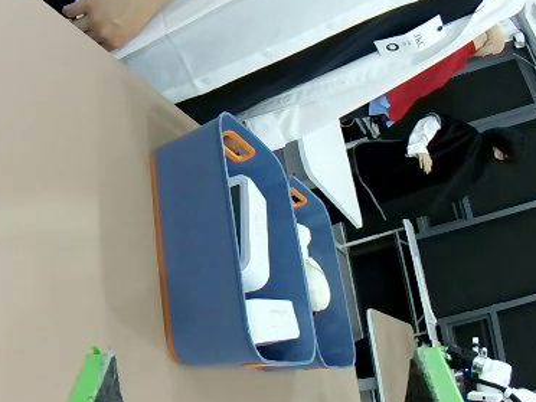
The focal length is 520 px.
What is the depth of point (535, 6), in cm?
444.4
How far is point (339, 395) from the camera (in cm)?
98.8
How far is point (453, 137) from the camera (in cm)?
293.0
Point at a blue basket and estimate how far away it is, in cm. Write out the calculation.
Location: (193, 167)
Endpoints: (214, 121), (244, 365)
Apparent size = √((244 − 214)² + (365 − 121)²) = 246 px
Physical size ≈ 25.4 cm
Distance = focal length × physical size ÷ apparent size = 520 × 25.4 ÷ 246 = 53.7 cm
